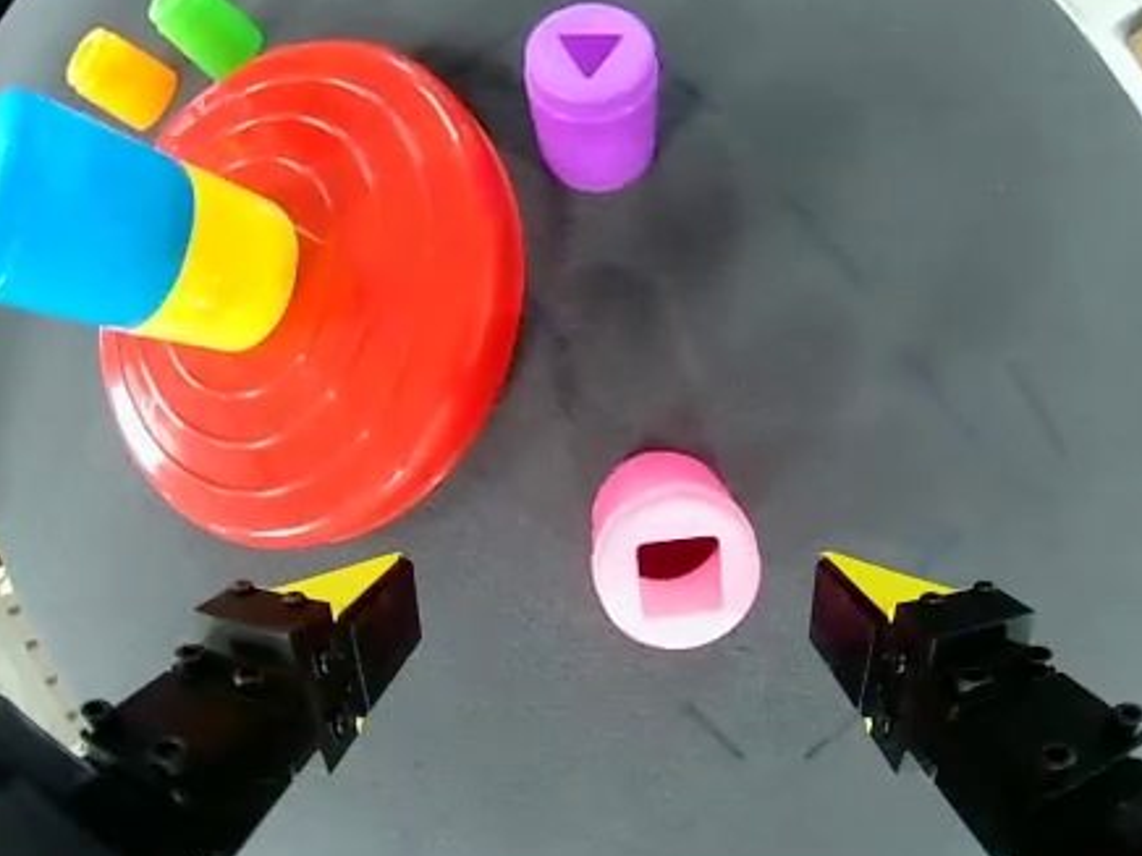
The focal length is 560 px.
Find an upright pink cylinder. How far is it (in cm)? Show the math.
Position in the image: (671, 548)
Edges: (593, 551), (758, 551)
Size in the image = 758 - 593 = 165 px
Real size ~ 3.3 cm
Depth = focal length * real size / size in the image = 560 * 3.3 / 165 = 11.2 cm
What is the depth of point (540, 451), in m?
0.161
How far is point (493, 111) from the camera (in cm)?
16.4
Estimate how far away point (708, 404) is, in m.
0.162
